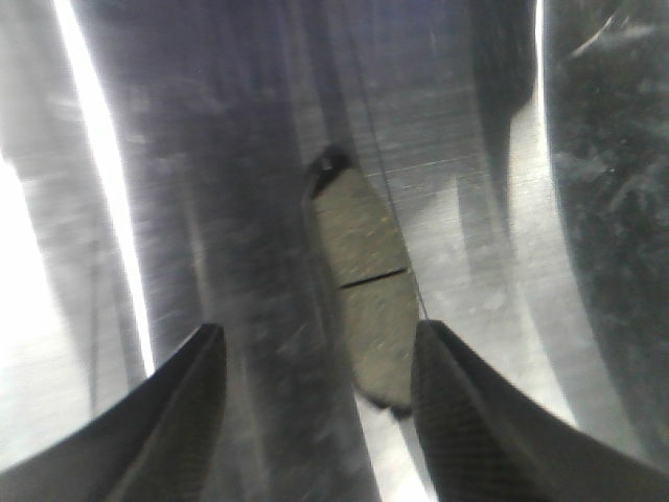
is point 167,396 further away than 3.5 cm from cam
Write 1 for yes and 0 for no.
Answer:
1
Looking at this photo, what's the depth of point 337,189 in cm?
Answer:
23.3
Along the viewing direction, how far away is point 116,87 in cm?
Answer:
23.3
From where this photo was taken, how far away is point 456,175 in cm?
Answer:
24.9
